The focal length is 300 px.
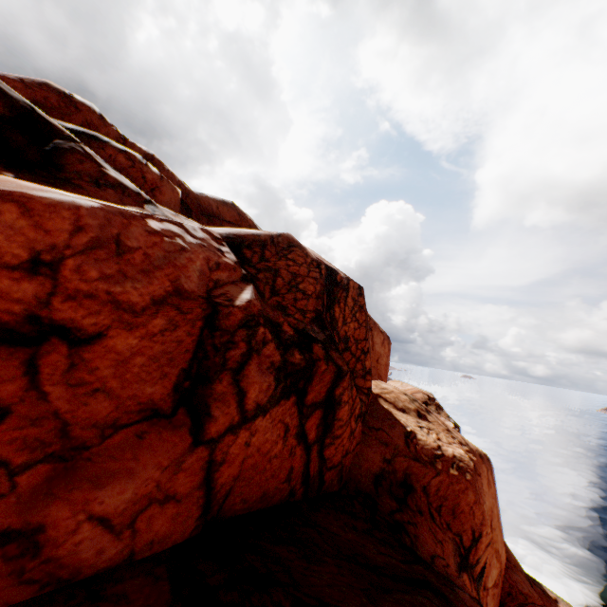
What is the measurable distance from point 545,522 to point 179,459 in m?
56.2

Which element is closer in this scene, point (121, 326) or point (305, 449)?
point (121, 326)

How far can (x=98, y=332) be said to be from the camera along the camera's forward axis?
201 inches

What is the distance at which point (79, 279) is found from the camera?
4.80 m

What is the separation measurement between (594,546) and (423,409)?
40593 millimetres

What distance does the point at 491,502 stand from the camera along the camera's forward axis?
19.1 m

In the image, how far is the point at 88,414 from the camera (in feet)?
16.6

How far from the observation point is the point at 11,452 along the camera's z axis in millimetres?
4324

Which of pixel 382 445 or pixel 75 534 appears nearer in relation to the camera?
pixel 75 534

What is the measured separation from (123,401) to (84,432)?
679 millimetres

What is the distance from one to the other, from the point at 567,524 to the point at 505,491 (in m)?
8.46

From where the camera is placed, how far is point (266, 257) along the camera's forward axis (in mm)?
9617

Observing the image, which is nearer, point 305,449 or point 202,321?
point 202,321

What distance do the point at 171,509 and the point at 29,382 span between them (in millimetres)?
3107

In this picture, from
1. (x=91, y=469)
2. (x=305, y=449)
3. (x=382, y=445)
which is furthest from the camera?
(x=382, y=445)

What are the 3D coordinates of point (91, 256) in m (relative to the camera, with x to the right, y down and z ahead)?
(-3.42, -0.76, 4.90)

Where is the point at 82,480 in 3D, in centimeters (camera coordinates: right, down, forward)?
(-341, 273, 469)

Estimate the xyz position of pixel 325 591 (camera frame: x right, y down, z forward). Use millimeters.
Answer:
(365, 4709, 4965)

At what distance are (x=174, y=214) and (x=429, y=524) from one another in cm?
1584

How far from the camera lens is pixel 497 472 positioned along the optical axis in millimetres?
56938

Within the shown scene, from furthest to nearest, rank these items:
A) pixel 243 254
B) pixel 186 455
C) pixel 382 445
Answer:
pixel 382 445, pixel 243 254, pixel 186 455

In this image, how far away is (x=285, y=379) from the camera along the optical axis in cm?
755

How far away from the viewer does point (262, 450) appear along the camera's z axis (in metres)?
6.97
